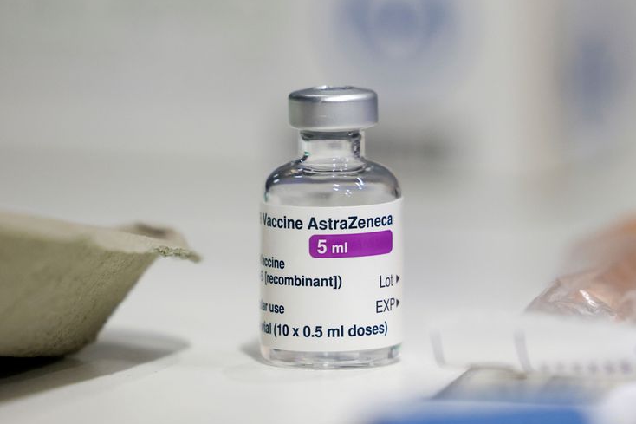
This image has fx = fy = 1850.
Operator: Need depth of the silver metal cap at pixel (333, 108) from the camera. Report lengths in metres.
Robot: 0.280 metres.
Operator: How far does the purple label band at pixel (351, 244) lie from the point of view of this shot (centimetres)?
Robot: Close to 28.3 centimetres.
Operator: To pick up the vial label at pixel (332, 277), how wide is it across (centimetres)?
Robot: Just about 2.3 centimetres.
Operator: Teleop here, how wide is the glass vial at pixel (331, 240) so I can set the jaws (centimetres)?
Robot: 2.1 centimetres, roughly.
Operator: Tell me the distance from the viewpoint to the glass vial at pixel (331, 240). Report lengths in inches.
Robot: Somewhere near 11.1 inches.
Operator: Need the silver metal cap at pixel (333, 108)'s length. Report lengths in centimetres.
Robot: Approximately 1.3 centimetres.
